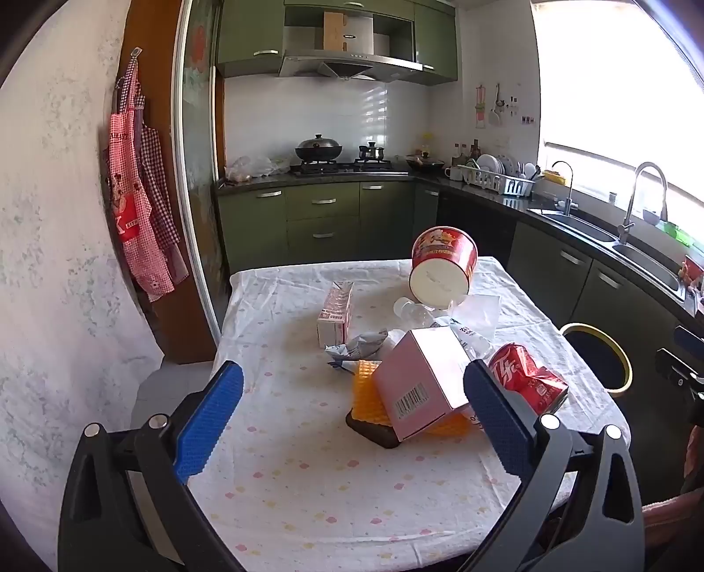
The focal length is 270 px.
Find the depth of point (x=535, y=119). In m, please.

Roughly 1.11 m from the viewpoint.

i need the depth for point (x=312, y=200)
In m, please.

About 1.54 m.

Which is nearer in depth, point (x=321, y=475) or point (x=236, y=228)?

Point (x=321, y=475) is closest.

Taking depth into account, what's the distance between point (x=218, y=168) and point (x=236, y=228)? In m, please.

Roughly 0.45 m in a straight line.

